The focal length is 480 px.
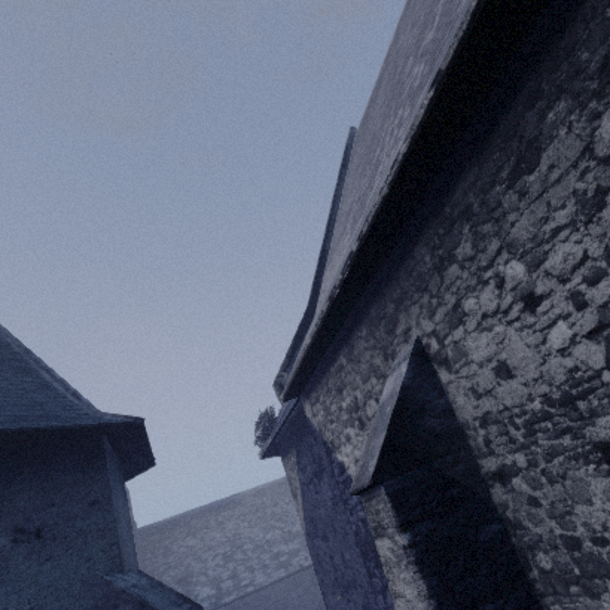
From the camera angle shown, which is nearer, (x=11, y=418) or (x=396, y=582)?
(x=396, y=582)

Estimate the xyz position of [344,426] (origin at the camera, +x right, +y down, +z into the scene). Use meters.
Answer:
(0.67, 1.86, 7.39)

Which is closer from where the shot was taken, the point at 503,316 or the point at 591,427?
the point at 591,427

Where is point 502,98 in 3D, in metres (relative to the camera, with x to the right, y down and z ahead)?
(1.42, -1.47, 3.21)

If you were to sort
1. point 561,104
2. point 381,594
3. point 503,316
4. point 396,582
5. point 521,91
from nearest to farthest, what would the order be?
point 561,104
point 521,91
point 503,316
point 396,582
point 381,594

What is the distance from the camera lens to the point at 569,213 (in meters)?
2.88

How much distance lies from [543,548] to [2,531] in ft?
22.4

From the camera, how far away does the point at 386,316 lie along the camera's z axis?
5.45m

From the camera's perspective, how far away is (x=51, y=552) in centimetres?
723

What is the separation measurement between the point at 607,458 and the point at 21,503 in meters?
7.55

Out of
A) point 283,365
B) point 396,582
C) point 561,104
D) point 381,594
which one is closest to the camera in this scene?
point 561,104

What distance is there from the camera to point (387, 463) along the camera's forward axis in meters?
4.17

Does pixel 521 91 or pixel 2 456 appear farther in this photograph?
pixel 2 456

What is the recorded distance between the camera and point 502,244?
3.49m

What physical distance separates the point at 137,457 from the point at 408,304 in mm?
8159

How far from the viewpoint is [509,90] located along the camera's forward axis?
314cm

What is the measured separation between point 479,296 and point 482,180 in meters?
0.95

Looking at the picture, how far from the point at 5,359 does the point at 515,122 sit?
939 cm

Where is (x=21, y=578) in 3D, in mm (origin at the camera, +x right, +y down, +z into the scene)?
(-3680, 3595, 6828)

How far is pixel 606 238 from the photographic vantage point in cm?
268

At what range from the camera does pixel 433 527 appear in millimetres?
4020

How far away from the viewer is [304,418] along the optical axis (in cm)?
1161

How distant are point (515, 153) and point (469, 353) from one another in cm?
176
